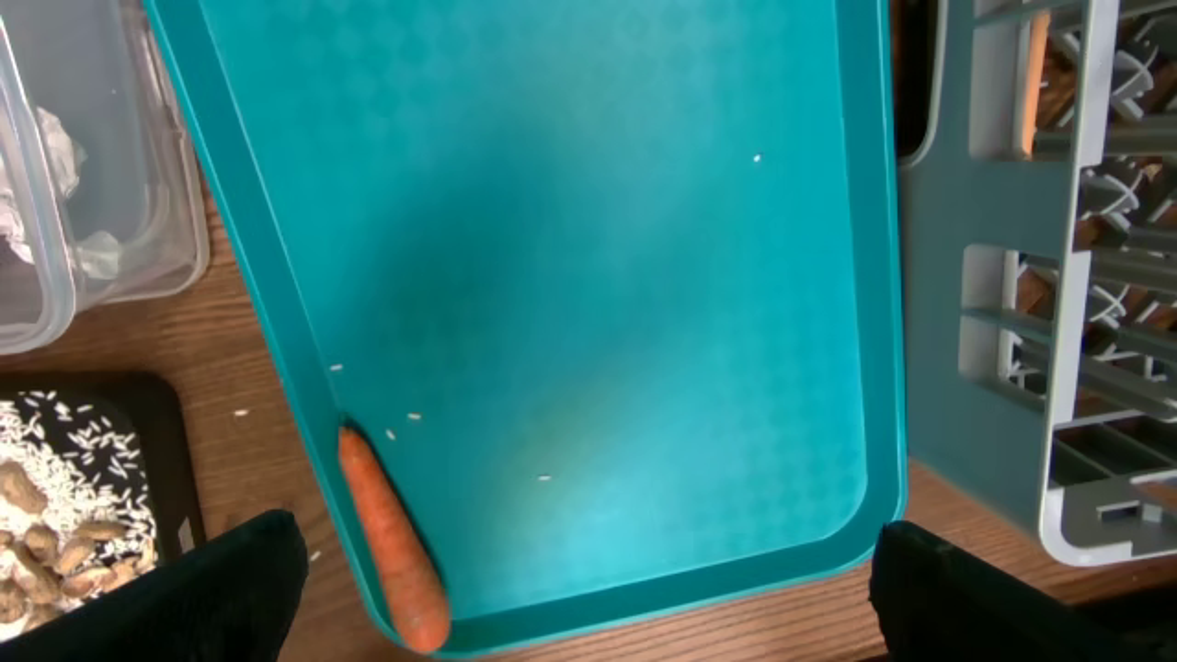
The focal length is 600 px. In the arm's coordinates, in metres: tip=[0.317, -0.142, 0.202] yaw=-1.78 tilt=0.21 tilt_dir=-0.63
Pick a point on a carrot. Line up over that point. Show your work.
Carrot: pixel (414, 594)
Going straight down, the gripper lands at: (552, 292)
Error right in the image ~ -0.073 m
Error up in the image ~ -0.153 m
Image right, in the arm's axes = (cos(yaw), sin(yaw)) = (cos(-1.78), sin(-1.78)) = (-0.208, -0.978)
Image up, in the arm's axes = (-sin(yaw), cos(yaw)) = (0.978, -0.208)
Move = error right * image right + error up * image up = -0.073 * (-0.208, -0.978) + (-0.153) * (0.978, -0.208) = (-0.134, 0.103) m
New position = tip + move = (0.317, -0.142) + (-0.134, 0.103) = (0.183, -0.039) m
Length of the move = sqrt((-0.134)**2 + 0.103**2) = 0.169 m
Lined up before moving (within 0.02 m)? 0.169 >= 0.02, so no
